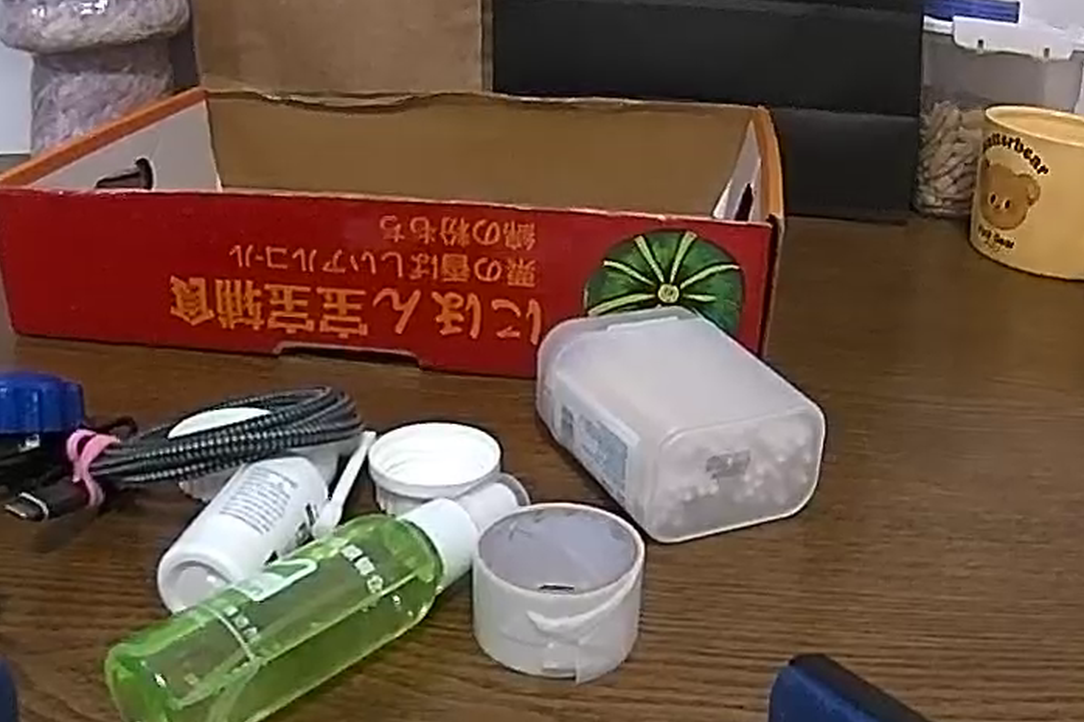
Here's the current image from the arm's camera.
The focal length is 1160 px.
If the gripper were directly over the yellow mug but should be over the green bottle located at column 191, row 680, which way should it shift to correct the error, right or left? Answer: left
If the robot exchanged the positions of the yellow mug and the green bottle located at column 191, row 680, would the yellow mug appear on the right or left of the green bottle located at column 191, row 680? Answer: left
Scanning this photo from top to bottom, which do you reach first, the yellow mug or the green bottle located at column 191, row 680? Answer: the yellow mug
If the items were listed from top to bottom as they appear in the image, would the yellow mug come after the green bottle located at column 191, row 680? Answer: no
Which of the green bottle located at column 191, row 680 or the yellow mug would a ball rolled straight from the camera at constant speed take longer to hit, if aimed at each in turn? Answer: the yellow mug
Suppose the yellow mug and the green bottle located at column 191, row 680 were shifted, keeping their distances from the camera, so it looked straight through both. Which would be at the back, the yellow mug or the green bottle located at column 191, row 680? Answer: the yellow mug
